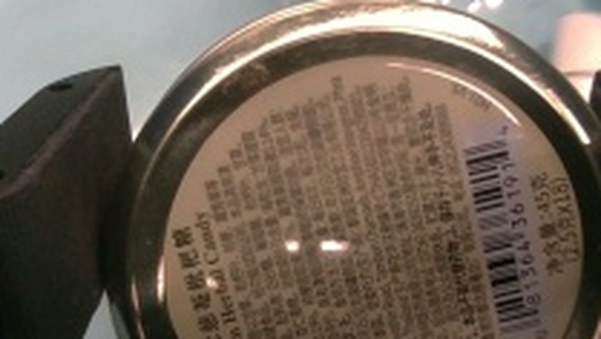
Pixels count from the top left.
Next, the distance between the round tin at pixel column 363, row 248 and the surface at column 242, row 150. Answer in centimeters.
About 1.8 cm.
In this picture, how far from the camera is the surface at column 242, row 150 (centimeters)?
About 7.1 cm.
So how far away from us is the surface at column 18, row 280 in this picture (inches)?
About 2.6 in.
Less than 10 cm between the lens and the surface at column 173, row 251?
Yep.
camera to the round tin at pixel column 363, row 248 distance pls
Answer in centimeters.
About 7.2 cm.
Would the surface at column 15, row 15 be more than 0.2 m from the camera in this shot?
Nope.
